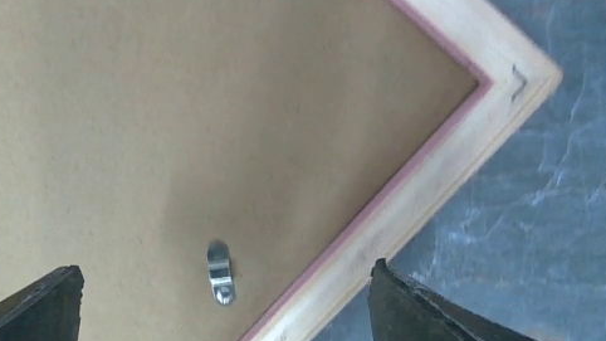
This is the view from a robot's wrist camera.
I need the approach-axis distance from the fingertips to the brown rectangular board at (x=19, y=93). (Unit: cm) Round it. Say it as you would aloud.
eight centimetres

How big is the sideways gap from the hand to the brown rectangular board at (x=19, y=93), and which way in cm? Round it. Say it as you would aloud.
left by seven centimetres

